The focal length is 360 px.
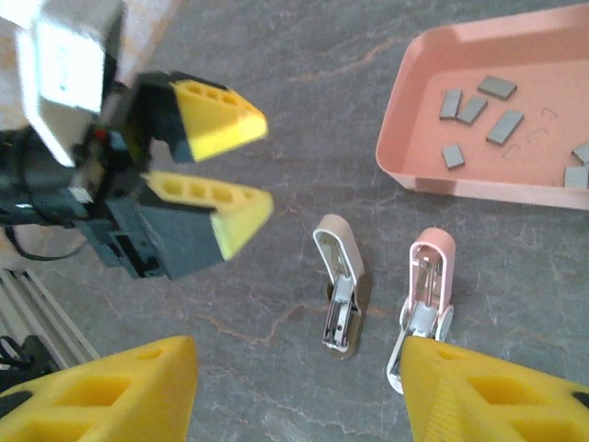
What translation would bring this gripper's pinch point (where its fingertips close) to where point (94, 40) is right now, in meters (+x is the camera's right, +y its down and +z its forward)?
(-0.082, -0.106, 0.049)

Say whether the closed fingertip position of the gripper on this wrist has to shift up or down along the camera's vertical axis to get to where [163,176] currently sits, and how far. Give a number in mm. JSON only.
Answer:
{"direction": "up", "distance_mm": 56}

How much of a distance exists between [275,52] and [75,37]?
0.348 metres

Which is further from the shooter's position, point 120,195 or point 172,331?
point 172,331

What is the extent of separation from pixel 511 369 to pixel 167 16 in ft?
2.765

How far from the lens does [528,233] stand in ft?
0.786

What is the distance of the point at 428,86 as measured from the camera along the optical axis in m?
0.317

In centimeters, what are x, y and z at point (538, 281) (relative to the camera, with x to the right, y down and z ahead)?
(15.3, 4.0, 22.7)

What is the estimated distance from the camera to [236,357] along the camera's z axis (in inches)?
12.64

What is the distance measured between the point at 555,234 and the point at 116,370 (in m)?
0.260

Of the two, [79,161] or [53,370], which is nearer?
[79,161]

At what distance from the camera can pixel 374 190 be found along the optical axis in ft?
1.020

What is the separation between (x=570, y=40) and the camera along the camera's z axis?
0.824 feet

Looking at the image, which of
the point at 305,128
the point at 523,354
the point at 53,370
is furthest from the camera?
the point at 53,370

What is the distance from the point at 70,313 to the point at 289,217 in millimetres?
349

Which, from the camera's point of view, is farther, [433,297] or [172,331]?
[172,331]

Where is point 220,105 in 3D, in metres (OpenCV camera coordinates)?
(-0.051, -0.073, 0.234)

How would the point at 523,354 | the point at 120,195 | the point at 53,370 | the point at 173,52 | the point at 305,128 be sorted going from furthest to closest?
the point at 173,52, the point at 53,370, the point at 305,128, the point at 523,354, the point at 120,195

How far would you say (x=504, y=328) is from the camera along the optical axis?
0.227m

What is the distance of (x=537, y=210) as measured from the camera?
24.2 centimetres

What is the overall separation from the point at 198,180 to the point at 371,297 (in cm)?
16.6

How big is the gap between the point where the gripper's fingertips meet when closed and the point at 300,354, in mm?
212

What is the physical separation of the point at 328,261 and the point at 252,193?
100 millimetres

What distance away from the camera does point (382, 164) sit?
0.883 ft

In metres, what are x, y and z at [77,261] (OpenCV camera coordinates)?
(-0.318, 0.062, 0.514)

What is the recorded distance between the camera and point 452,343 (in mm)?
239

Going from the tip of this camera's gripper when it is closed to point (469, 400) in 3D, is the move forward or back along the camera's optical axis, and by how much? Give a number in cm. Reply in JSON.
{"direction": "back", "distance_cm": 3.2}
